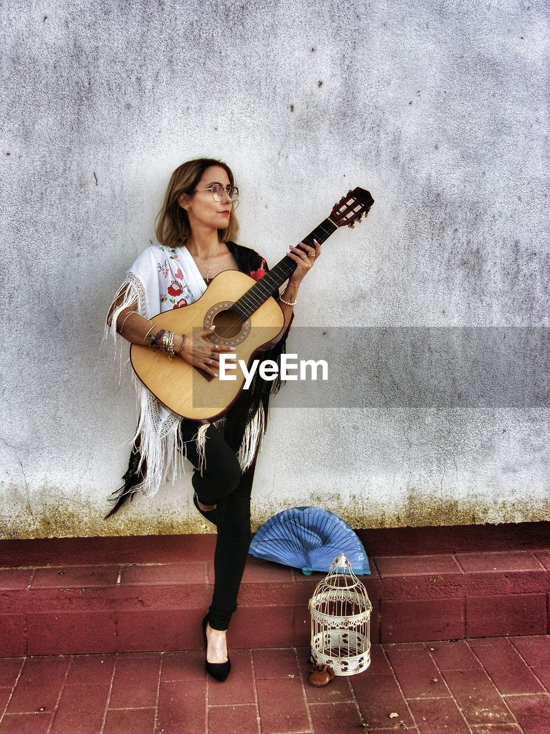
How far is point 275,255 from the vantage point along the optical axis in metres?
3.04

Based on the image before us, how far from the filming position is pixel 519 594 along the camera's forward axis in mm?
3027

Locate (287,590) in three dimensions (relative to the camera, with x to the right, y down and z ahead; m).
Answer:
(0.06, 1.04, 2.89)

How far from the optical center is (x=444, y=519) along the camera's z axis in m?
3.30

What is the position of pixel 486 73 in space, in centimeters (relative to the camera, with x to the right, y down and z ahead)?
(104, -144, 305)

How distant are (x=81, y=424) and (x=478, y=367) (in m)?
2.05

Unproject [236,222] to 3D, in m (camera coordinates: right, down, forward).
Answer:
(-0.18, -0.68, 2.90)

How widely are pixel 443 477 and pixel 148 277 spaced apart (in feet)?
6.09

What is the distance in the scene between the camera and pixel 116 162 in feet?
9.47

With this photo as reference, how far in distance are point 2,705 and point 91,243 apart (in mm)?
2002

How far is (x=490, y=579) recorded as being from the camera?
3.03 meters

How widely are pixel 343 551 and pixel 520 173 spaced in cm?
208

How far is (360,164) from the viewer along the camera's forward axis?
3018 millimetres

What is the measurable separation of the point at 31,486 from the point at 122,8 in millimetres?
2283

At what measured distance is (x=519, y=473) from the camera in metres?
3.32

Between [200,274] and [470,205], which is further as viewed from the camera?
[470,205]

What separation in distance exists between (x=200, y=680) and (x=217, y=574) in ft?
1.46

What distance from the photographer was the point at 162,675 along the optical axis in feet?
8.80

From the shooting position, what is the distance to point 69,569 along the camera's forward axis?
9.64 feet

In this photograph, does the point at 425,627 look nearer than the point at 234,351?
No
